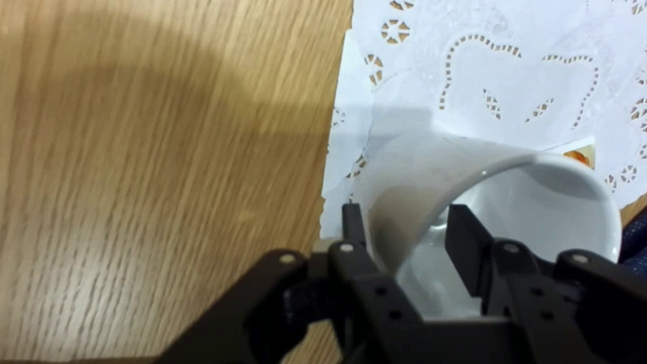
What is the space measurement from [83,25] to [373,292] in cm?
15.5

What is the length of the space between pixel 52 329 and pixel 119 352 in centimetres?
3.5

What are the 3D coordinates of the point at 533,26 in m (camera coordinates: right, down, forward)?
(0.108, -0.080, 0.203)

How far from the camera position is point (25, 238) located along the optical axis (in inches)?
7.25

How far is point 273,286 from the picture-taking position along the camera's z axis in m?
0.105

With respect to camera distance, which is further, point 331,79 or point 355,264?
point 331,79

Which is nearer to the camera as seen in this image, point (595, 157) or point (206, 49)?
point (206, 49)

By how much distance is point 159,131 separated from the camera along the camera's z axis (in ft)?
0.594

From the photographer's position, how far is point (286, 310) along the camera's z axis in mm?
114

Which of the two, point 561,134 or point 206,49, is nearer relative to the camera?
point 206,49

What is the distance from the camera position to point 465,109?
21.0cm

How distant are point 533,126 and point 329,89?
12.1cm

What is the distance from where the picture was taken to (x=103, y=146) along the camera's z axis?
0.584ft

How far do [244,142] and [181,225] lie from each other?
0.173 ft

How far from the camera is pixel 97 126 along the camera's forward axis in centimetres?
17.5

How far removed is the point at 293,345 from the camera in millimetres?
117

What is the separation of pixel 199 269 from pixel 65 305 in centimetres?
6.6

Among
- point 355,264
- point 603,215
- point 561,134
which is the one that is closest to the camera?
point 355,264

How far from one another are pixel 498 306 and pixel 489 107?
136 millimetres

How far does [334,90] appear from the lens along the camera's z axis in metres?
0.193

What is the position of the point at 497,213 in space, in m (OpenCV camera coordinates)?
(0.090, 0.016, 0.203)

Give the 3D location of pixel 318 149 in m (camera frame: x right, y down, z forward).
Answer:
(-0.003, -0.017, 0.201)

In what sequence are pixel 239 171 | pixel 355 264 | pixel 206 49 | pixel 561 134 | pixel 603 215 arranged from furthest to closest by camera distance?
1. pixel 561 134
2. pixel 239 171
3. pixel 206 49
4. pixel 603 215
5. pixel 355 264
